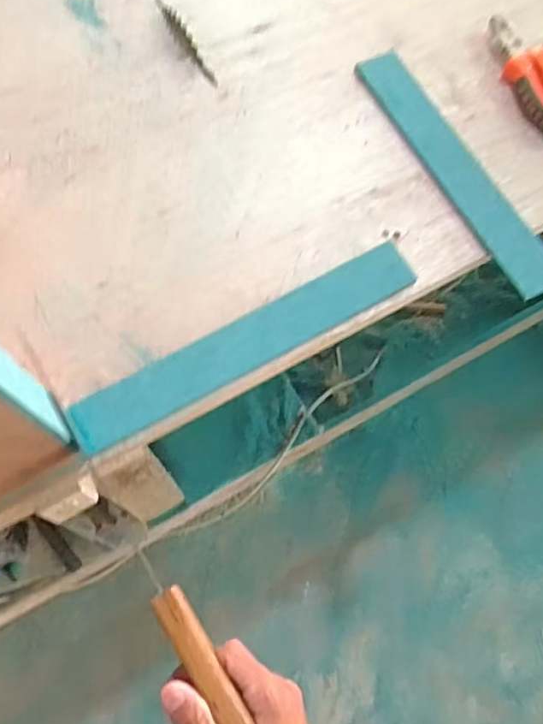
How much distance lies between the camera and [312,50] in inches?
28.11

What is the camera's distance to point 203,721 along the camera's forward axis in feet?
1.24

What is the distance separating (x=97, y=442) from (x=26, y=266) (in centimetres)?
20.7

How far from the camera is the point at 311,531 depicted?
1.28 m

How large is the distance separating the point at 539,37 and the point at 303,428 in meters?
0.73

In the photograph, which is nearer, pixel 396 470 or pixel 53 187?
pixel 53 187

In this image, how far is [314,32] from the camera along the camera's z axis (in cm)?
72.9

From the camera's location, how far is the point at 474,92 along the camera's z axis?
2.276 feet

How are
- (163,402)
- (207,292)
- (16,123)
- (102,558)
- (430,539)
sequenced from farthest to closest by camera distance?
(430,539)
(102,558)
(16,123)
(207,292)
(163,402)

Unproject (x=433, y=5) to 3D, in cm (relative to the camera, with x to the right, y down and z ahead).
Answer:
(19.8, -43.6, 74.8)

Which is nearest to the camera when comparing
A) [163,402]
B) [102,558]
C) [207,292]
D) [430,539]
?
[163,402]

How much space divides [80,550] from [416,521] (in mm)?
704

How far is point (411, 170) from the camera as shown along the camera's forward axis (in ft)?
2.15

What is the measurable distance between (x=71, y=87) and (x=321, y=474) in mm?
903

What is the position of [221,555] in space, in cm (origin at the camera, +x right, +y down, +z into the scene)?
(-10.5, 41.1, 125.4)

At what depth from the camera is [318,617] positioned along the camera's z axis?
118.7 centimetres

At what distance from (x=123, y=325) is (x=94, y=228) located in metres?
0.12

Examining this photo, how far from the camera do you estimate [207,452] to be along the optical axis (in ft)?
3.69

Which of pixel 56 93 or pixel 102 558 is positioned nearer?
pixel 56 93

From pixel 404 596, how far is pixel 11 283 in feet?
3.34

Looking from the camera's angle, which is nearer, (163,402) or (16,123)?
(163,402)

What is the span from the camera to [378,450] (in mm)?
1336

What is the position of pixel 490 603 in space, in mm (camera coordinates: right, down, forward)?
(466, 514, 1245)
